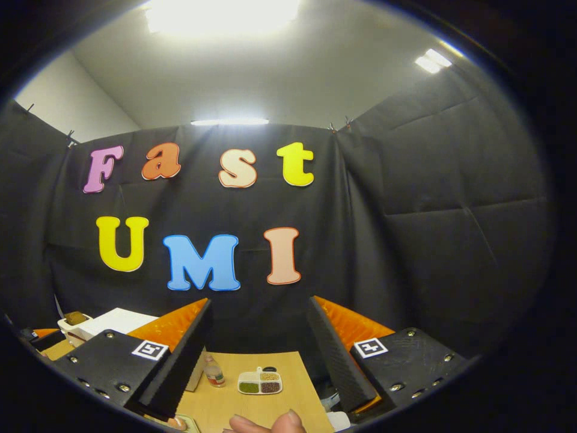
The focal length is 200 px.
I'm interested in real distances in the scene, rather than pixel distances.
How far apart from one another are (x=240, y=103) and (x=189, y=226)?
2260mm

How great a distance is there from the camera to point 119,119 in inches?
58.65

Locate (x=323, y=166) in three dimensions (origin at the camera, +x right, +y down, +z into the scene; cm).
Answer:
(19.8, -30.9, 100.4)

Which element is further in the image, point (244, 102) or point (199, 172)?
point (244, 102)

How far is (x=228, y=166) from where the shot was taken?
0.863m

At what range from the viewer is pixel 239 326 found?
2.190 feet

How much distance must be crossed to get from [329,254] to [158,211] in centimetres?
80.8

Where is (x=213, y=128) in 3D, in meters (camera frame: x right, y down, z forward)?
(-0.401, -0.567, 0.905)

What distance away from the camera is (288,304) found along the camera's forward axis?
0.744m

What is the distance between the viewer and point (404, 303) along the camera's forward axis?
1.879 feet

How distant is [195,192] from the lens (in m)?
0.778

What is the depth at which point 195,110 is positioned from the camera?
6.886 feet

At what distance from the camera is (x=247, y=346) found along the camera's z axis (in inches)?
25.56

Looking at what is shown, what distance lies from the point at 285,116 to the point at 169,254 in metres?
2.626

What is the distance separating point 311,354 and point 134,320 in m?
0.791

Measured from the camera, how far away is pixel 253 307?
0.706 m

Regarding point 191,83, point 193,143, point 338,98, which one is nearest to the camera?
point 193,143

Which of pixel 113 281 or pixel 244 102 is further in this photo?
pixel 244 102

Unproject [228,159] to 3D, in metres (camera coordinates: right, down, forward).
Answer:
(-0.291, -0.327, 0.876)

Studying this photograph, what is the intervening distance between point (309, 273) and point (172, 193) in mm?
739

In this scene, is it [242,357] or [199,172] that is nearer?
[242,357]

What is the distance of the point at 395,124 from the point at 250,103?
2144mm

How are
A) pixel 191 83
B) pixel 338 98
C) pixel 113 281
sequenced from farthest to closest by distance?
pixel 338 98
pixel 191 83
pixel 113 281
